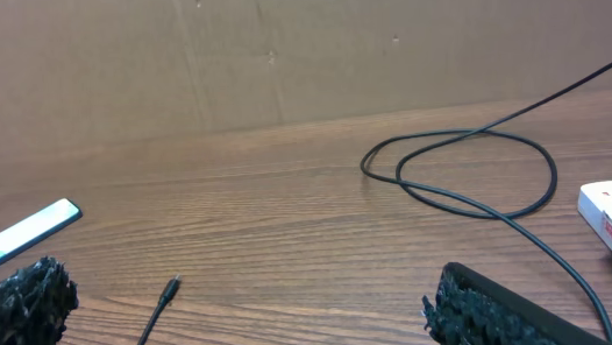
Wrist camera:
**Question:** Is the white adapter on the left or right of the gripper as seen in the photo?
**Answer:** right

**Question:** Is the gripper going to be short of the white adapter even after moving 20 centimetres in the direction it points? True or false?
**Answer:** False.

